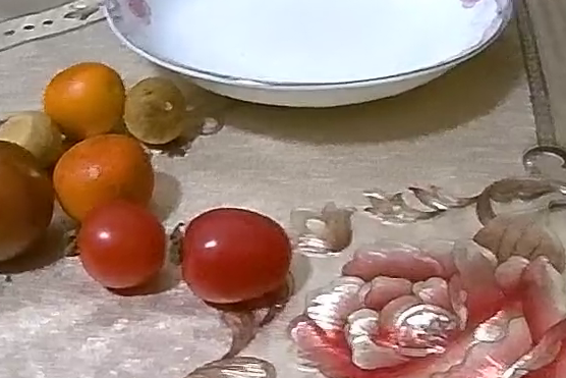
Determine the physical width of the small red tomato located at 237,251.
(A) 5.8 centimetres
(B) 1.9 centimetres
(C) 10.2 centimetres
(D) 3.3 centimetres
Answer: (D) 3.3 centimetres
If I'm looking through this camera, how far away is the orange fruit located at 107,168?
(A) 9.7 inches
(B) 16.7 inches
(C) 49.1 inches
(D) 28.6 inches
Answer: (A) 9.7 inches
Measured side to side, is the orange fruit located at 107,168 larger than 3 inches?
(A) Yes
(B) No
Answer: (B) No
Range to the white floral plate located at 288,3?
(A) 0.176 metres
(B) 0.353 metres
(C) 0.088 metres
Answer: (B) 0.353 metres
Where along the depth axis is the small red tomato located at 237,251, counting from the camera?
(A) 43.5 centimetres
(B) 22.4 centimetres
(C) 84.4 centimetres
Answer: (B) 22.4 centimetres
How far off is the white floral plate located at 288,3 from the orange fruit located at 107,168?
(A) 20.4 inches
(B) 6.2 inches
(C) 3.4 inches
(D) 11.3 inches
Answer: (B) 6.2 inches
